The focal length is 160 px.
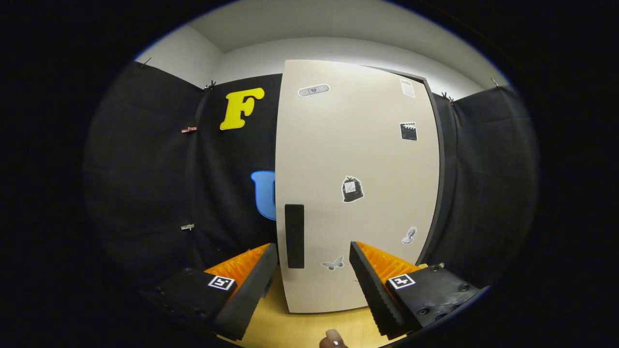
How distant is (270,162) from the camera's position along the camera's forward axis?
78.2 cm

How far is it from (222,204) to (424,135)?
950 mm

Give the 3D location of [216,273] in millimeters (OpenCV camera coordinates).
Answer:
(-68, 74, 75)

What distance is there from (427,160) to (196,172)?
1059 mm

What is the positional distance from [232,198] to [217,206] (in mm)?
120

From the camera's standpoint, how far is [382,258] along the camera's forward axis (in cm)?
10.4

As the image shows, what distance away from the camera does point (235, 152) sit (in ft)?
2.564

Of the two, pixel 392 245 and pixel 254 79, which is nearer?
pixel 392 245

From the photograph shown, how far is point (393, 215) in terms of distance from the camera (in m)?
0.264

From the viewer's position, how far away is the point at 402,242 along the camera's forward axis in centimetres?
27.0

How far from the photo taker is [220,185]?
78.3 cm

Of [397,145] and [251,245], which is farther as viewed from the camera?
[251,245]

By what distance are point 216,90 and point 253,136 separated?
568 millimetres

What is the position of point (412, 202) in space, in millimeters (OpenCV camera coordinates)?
(191, 49, 262)

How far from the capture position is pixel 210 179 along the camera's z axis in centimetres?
77.8

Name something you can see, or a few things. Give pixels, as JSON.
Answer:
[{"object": "light wooden floor", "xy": [300, 324]}, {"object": "dark vertical handle", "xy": [294, 236]}]

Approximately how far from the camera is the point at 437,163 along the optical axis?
9.99 inches
